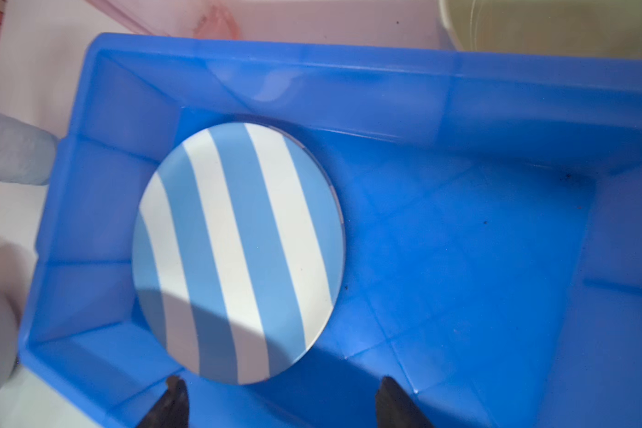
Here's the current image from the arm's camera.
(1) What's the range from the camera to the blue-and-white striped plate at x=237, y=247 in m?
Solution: Roughly 0.25 metres.
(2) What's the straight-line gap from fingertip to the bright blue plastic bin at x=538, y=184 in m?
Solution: About 0.20 metres from the bright blue plastic bin.
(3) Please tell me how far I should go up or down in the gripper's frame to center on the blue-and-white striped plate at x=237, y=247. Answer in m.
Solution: It's 0.05 metres down in the gripper's frame.
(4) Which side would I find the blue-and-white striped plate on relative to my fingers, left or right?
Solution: Confirmed: left.
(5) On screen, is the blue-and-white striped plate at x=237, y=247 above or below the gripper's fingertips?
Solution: The blue-and-white striped plate at x=237, y=247 appears above the gripper's fingertips in the image.
